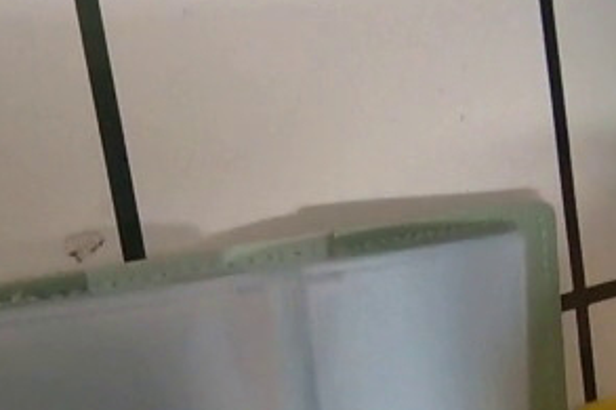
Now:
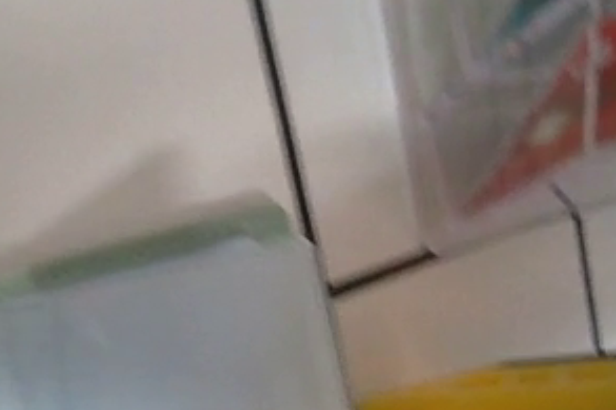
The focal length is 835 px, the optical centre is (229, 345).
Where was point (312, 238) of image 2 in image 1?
[574, 241]
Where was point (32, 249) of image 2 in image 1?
[321, 219]
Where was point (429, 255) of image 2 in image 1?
out of view
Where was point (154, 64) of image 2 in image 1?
[445, 50]
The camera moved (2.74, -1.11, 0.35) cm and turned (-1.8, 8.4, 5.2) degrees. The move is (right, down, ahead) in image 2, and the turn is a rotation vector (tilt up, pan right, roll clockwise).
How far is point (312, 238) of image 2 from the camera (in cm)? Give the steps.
Same point in image 1: (574, 241)
Lens distortion: small
With the camera's turn undone = (574, 241) rotated by (1.8, -8.4, -5.2) degrees = (428, 196)
Disparity in x = 428 - 312 = 116 px
Pixels from centre = 428 - 229 = 199 px
Depth = (focal length * move right - pixels from centre * move ahead) / disparity = (835 * 2.74 - 199 * 0.35) / 116 = (2287.9 - 69.65) / 116 = 2218.25 / 116 = 19.1 cm
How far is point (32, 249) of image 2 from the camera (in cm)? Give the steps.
Same point in image 1: (321, 219)
Lens distortion: small
With the camera's turn undone = (321, 219) rotated by (1.8, -8.4, -5.2) degrees = (186, 190)
Disparity in x = 186 - 32 = 154 px
Pixels from centre = 186 - 229 = -43 px
Depth = (focal length * move right - pixels from centre * move ahead) / disparity = (835 * 2.74 - (-43) * 0.35) / 154 = (2287.9 - (-15.05)) / 154 = 2302.95 / 154 = 15.0 cm
